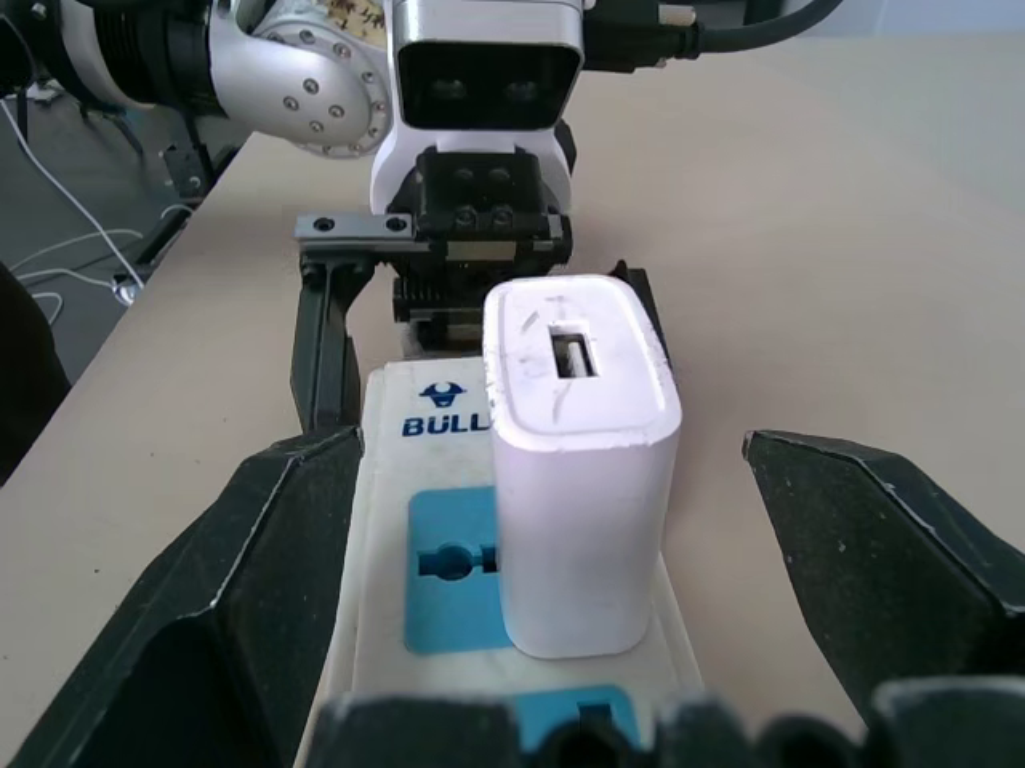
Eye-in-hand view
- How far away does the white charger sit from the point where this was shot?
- It's about 8.1 centimetres away.
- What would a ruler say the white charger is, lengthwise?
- 6.1 centimetres, roughly.
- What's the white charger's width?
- Best guess: 2.5 centimetres.
